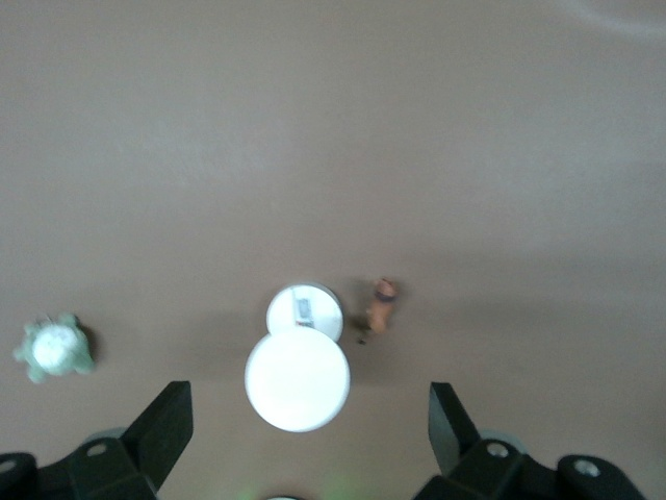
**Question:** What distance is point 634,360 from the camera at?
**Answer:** about 27.4 inches

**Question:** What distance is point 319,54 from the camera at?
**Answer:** about 24.4 inches

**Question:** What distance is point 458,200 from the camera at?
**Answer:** about 25.7 inches

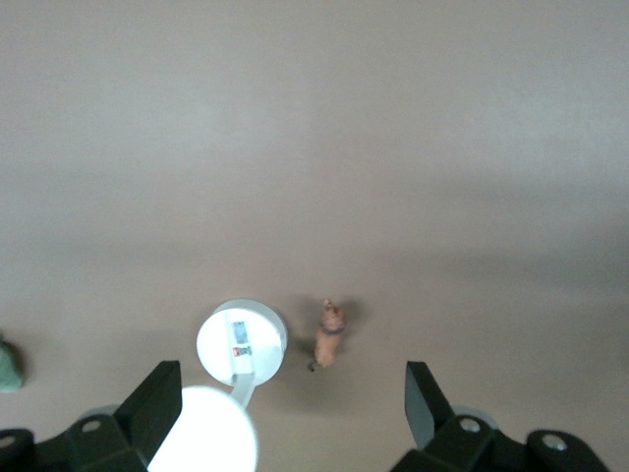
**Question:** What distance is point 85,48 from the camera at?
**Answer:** about 18.7 inches

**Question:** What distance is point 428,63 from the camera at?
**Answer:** about 17.5 inches

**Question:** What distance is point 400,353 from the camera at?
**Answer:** about 20.9 inches

